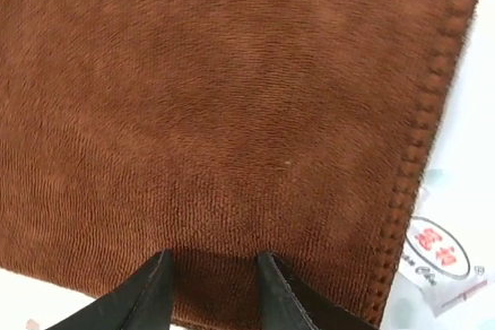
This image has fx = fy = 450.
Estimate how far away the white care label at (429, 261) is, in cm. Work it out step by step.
Physical size ~ 2.0 cm
Edge pixels: (409, 280), (457, 237)
Size in pixels = sqrt((457 - 409)**2 + (280 - 237)**2) = 64 px
Distance from the camera = focal length * physical size / size in pixels = 450 * 2.0 / 64 = 14.1 cm
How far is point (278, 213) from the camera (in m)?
0.132
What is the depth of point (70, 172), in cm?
14.9
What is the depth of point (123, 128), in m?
0.138
